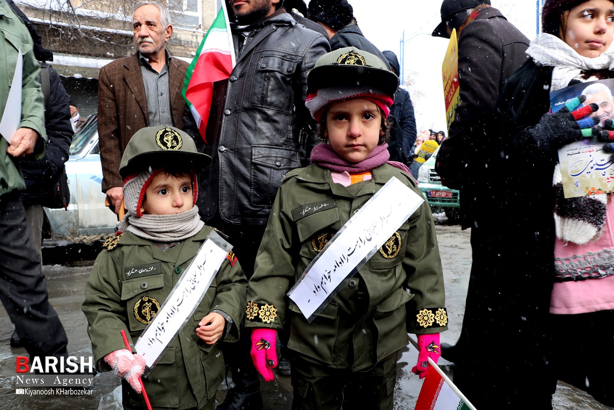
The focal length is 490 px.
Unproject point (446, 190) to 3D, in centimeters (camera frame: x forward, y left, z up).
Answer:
(995, -284, 30)

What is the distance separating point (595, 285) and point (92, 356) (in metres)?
2.91

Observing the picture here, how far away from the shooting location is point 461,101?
2535mm

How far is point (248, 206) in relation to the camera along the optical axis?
252 cm

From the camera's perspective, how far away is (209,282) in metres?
1.99

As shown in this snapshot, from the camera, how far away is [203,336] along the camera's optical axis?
6.24ft

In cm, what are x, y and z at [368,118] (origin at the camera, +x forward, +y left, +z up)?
(199, -25, 35)

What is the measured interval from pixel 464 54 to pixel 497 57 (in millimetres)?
167

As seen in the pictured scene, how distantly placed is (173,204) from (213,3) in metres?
16.7

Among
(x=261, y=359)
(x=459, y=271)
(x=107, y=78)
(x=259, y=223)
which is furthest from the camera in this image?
(x=459, y=271)

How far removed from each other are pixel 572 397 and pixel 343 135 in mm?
2143

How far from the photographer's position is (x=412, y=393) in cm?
286

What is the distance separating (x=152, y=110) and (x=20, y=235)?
1.08 metres

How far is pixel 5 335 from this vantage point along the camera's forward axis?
12.4 feet

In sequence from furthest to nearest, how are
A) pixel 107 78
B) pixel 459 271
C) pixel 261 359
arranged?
pixel 459 271
pixel 107 78
pixel 261 359

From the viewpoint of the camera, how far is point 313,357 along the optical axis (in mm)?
1872

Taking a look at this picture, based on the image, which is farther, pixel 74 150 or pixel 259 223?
pixel 74 150

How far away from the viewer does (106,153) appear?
313 cm

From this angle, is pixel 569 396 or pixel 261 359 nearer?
pixel 261 359

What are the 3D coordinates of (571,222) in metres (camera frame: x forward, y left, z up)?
(1.93, -1.04, -0.07)

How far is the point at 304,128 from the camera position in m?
2.66

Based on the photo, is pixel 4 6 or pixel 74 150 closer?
pixel 4 6

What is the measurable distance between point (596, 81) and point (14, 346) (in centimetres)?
390
